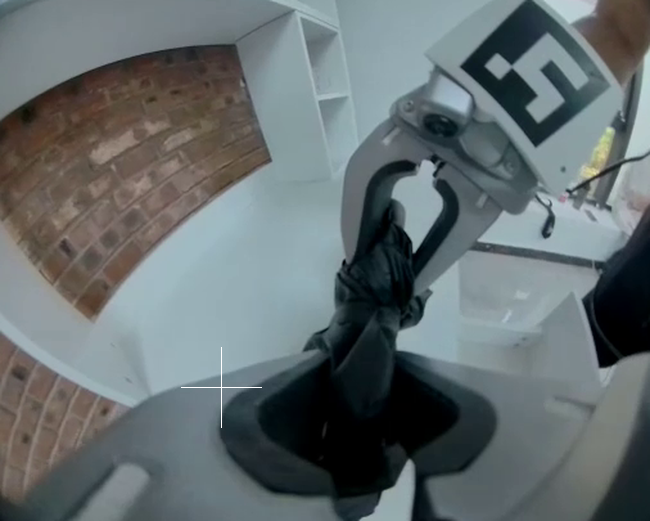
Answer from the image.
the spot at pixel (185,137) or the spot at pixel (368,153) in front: the spot at pixel (368,153)
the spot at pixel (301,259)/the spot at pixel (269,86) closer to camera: the spot at pixel (301,259)
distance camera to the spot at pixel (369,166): 12.8 cm
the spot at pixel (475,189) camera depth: 9.7 cm
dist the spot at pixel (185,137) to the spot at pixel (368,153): 58.5 cm
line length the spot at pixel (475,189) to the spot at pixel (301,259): 32.1 cm
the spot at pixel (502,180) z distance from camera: 8.4 cm
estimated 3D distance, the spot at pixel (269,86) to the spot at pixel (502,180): 64.9 cm
